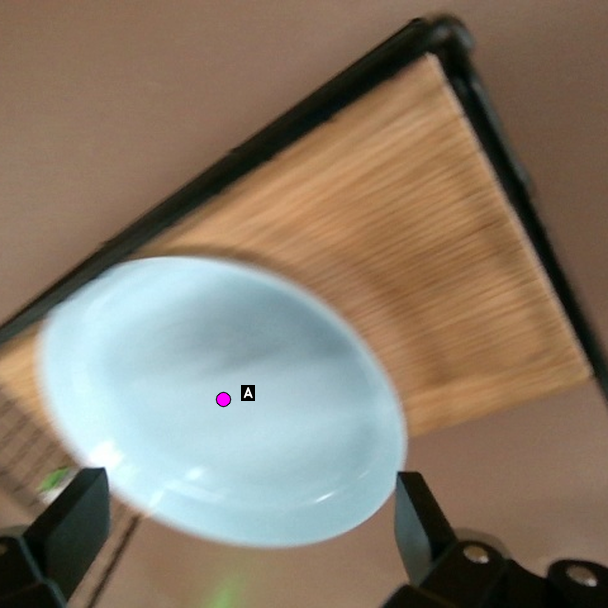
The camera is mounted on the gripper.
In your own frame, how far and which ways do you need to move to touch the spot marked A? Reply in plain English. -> 2.3 cm to the left, 0.1 cm up and 9.2 cm forward in the hand's frame.
